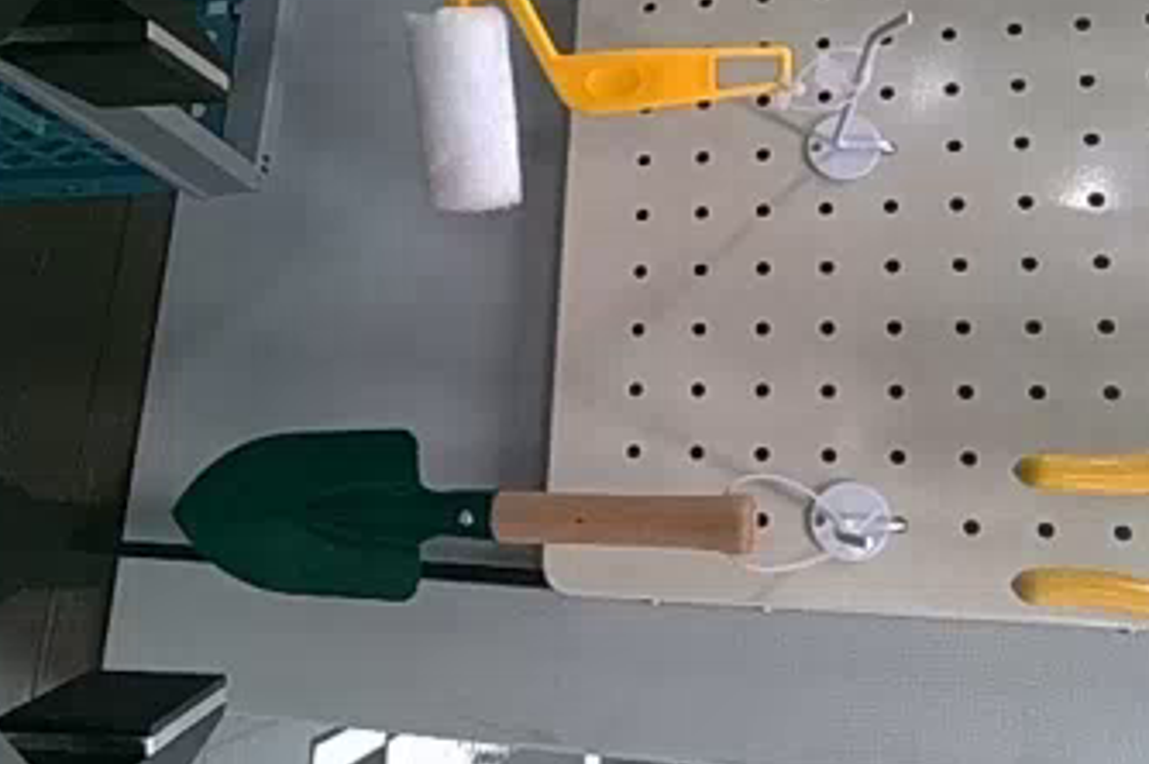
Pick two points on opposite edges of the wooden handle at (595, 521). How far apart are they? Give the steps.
Real span: about 8.8 cm
Endpoints: (493, 520), (754, 525)
Apparent span = sqrt((754 - 493)^2 + (525 - 520)^2) = 261 px
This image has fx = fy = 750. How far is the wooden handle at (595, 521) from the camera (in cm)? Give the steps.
Distance = focal length * real span / apparent span = 750 * 8.8 / 261 = 25.3 cm
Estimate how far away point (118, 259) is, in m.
0.42
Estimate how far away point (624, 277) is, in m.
0.36
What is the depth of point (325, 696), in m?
0.38
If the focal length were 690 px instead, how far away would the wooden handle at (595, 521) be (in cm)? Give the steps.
Distance = focal length * real span / apparent span = 690 * 8.8 / 261 = 23.3 cm
